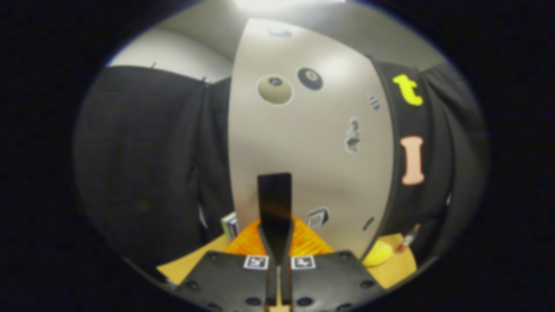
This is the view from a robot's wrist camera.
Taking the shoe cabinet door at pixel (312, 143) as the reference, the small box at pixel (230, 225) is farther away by 38cm.
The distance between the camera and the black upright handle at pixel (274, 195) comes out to 12cm.
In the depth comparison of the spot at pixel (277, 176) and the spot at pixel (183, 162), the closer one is the spot at pixel (277, 176).
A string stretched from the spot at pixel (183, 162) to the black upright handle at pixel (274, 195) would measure 95cm.
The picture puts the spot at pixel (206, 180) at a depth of 86cm.
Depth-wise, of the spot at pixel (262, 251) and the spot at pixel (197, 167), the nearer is the spot at pixel (262, 251).
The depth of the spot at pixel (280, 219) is 12cm.
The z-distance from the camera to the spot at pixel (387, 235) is 53cm.
